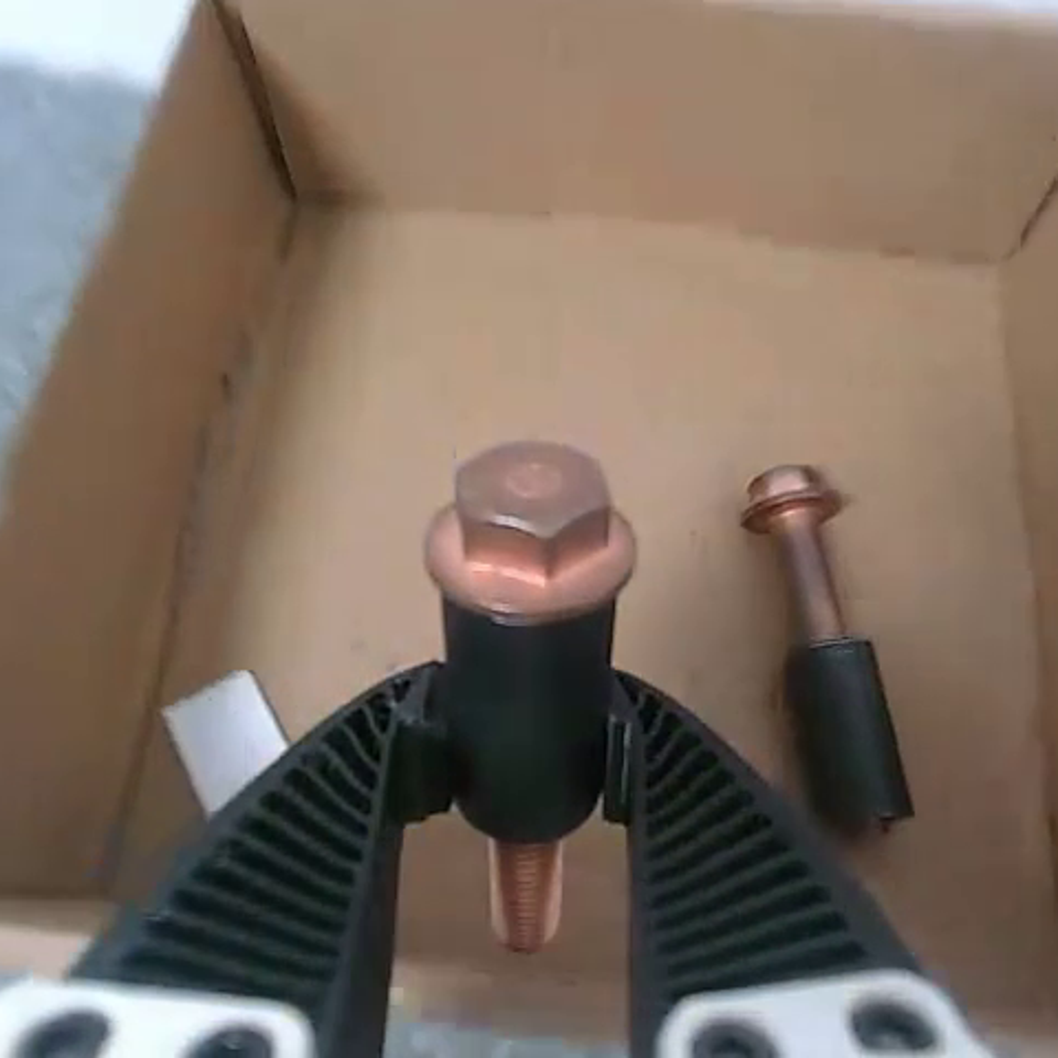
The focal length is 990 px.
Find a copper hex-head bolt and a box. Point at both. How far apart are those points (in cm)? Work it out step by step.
Copper hex-head bolt: at (790, 497), depth ≈ 21.1 cm
Box: at (691, 241), depth ≈ 25.3 cm
Gap across the image ≈ 6.8 cm
Depth gap = 25.3 - 21.1 = 4.2 cm
Distance = sqrt(gap across the image^2 + depth gap^2) = sqrt(6.8^2 + 4.2^2) = 8.0 cm
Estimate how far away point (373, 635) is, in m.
0.210
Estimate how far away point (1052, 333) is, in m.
0.222
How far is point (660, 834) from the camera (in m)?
0.100
